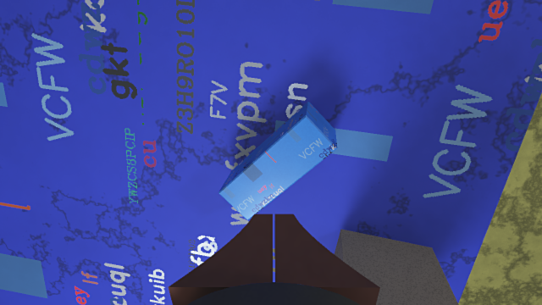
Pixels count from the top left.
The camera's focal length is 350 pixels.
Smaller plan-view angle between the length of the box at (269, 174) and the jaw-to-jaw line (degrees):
44
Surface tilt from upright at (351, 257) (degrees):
0
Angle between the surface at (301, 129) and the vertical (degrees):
90
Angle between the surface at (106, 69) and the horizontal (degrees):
0
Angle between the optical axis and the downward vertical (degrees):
23
